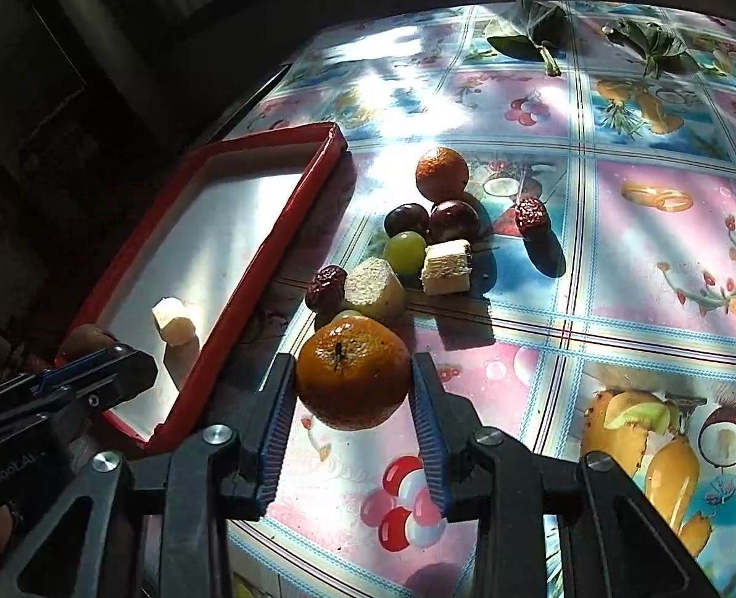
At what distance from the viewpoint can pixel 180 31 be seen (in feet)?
4.463

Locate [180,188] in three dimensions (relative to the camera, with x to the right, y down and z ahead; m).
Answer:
(-0.207, -0.120, 0.370)

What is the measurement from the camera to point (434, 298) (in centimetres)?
20.5

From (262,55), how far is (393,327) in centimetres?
164.6

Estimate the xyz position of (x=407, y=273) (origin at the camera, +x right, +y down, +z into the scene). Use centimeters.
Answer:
(2.2, -1.4, 20.8)

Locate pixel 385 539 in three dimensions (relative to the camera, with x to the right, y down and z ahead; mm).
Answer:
(9, 105, 142)

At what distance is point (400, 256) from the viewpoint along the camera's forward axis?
206 mm

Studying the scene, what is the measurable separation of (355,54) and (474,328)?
46.3 cm

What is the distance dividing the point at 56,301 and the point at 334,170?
70.31 inches

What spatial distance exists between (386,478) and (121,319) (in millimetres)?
280

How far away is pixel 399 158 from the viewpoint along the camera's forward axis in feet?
0.934

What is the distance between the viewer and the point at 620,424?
0.435 feet

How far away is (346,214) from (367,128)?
0.390ft

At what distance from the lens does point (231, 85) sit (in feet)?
4.996

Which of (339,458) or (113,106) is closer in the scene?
(339,458)

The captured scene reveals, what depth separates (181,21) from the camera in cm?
133.3

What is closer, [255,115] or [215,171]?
[215,171]

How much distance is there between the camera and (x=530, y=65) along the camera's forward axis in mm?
310

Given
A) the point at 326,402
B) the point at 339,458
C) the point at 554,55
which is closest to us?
the point at 326,402

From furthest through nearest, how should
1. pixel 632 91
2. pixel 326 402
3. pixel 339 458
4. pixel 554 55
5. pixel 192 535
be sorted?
pixel 554 55, pixel 632 91, pixel 339 458, pixel 326 402, pixel 192 535

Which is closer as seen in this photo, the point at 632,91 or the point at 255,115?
the point at 632,91

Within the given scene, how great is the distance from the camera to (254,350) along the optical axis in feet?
0.744

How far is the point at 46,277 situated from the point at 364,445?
199.8cm
